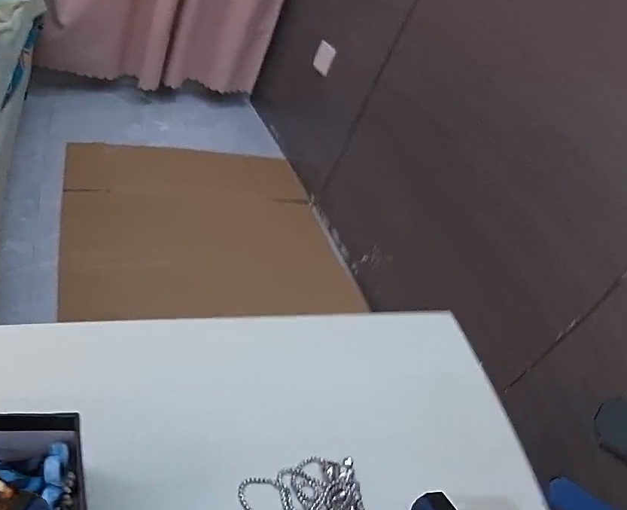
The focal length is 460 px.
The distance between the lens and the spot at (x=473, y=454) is 12in.
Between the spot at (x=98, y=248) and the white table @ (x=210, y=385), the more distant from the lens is the spot at (x=98, y=248).
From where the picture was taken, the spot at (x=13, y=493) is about 6in away.
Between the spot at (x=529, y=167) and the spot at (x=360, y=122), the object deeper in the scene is the spot at (x=360, y=122).
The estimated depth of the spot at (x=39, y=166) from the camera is 41in.
